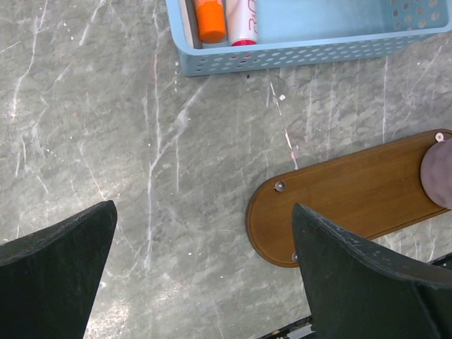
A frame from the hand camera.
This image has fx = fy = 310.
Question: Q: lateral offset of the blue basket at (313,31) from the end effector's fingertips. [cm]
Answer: 12.3 centimeters to the right

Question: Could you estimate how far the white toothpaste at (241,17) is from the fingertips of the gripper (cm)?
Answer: 25.5 centimeters

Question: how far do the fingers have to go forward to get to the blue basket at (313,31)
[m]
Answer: 0.291 meters

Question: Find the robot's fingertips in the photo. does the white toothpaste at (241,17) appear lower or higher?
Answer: higher

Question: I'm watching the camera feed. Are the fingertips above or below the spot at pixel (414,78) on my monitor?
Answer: below

